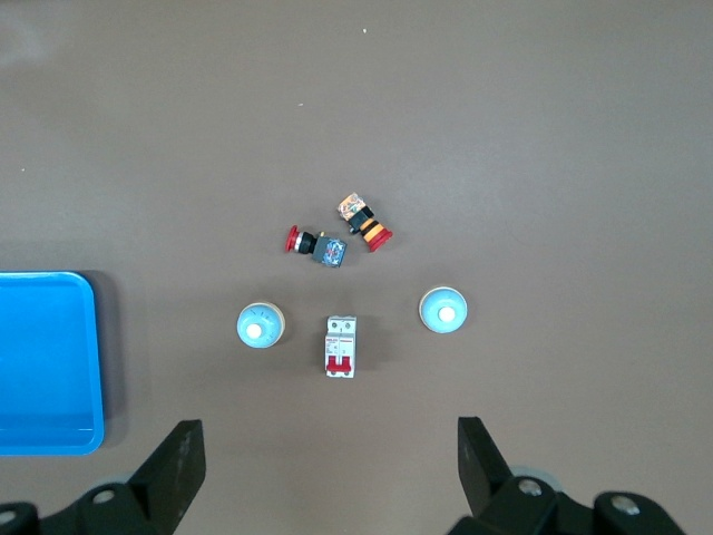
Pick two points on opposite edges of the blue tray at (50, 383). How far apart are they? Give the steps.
Physical size ≈ 26.3 cm
Edge pixels: (51, 272), (51, 454)
Size in the image = 454 - 272 = 182 px
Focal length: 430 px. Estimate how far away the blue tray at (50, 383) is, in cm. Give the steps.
Depth = focal length × physical size / size in the image = 430 × 26.3 / 182 = 62.1 cm
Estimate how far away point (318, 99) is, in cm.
57.6
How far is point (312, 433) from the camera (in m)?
0.62
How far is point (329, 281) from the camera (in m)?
0.60
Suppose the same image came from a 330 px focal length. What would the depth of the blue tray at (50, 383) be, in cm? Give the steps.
Depth = focal length × physical size / size in the image = 330 × 26.3 / 182 = 47.7 cm
